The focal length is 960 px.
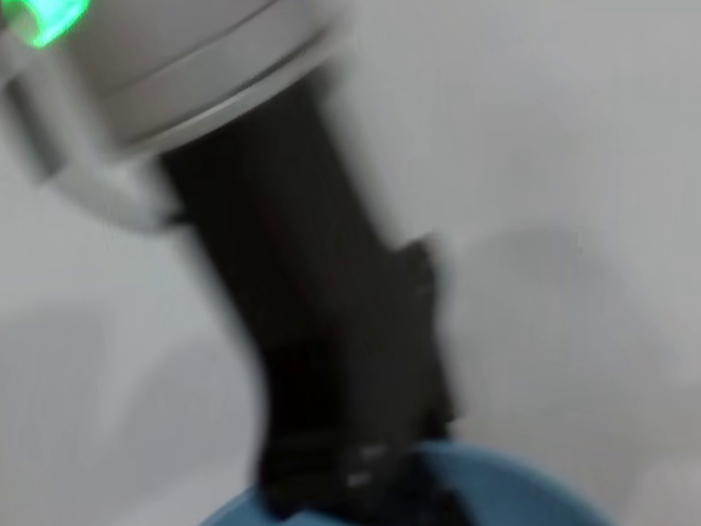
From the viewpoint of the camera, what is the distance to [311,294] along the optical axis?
24.3 cm

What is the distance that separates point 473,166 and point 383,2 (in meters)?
0.15

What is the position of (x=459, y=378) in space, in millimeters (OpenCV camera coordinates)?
(47, 49, 418)

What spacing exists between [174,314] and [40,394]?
0.232 feet

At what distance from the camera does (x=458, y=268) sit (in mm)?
455

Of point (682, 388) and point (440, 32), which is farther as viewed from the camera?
point (440, 32)

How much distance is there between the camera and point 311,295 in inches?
9.57

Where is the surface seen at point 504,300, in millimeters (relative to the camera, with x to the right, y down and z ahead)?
(70, 17, 441)

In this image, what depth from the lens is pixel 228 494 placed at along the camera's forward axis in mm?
399

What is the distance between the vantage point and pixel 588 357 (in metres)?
0.42

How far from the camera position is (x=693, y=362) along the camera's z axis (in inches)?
16.06

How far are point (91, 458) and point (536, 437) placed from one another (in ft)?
0.62

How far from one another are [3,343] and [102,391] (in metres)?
0.06

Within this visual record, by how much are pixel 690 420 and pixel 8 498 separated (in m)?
0.28

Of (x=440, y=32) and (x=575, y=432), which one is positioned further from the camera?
(x=440, y=32)

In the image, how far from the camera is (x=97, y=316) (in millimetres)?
468

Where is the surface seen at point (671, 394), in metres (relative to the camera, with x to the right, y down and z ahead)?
(0.129, 0.053, 0.400)

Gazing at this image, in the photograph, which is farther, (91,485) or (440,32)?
(440,32)

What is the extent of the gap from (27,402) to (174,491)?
0.09 metres

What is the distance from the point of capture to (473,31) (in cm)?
56.2

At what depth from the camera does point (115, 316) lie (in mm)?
467
